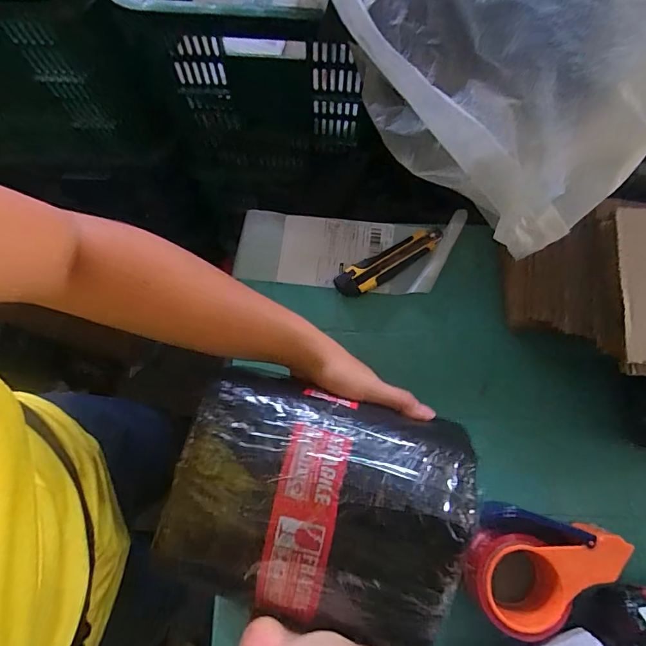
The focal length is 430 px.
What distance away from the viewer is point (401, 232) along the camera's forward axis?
0.585 m

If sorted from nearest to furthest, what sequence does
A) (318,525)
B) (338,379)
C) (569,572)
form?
1. (318,525)
2. (338,379)
3. (569,572)

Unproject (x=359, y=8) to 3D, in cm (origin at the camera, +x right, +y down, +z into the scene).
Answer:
(3.1, -26.5, 36.2)

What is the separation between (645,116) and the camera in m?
0.297

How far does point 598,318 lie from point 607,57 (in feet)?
0.854

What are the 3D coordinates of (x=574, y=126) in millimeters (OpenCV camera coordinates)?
(183, -143, 312)

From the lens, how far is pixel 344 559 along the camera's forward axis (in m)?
0.307

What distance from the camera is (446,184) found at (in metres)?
0.457

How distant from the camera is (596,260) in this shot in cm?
45.8

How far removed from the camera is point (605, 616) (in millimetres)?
436

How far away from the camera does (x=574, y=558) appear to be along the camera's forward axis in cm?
43.7

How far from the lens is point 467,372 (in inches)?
22.04

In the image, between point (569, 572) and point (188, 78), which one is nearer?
point (569, 572)

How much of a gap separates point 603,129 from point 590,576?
419 millimetres

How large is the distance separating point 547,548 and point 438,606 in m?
0.206

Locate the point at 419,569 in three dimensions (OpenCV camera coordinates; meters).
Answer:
(0.068, 0.173, 0.300)

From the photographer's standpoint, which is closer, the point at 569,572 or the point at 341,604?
the point at 341,604

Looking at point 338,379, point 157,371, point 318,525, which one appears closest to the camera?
point 318,525

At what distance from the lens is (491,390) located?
21.70 inches

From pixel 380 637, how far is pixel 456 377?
0.322 m

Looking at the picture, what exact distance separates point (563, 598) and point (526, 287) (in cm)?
33.2

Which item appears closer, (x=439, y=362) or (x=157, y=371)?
(x=439, y=362)

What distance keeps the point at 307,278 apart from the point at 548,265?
11.64 inches
